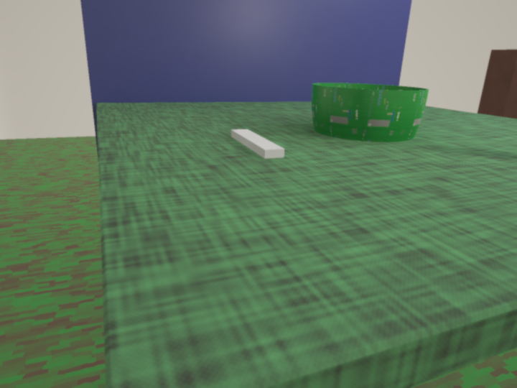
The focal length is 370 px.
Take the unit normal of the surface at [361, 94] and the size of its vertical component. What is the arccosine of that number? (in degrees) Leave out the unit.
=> 89
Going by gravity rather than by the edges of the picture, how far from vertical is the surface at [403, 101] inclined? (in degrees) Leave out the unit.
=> 2
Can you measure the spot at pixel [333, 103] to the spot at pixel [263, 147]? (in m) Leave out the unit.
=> 0.17
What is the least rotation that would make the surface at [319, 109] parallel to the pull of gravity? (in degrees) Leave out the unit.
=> 6
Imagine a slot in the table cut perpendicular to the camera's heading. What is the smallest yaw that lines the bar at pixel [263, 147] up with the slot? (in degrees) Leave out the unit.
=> 70
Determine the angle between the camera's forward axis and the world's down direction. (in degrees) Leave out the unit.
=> 71
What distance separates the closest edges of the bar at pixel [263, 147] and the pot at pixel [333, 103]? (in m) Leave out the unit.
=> 0.12
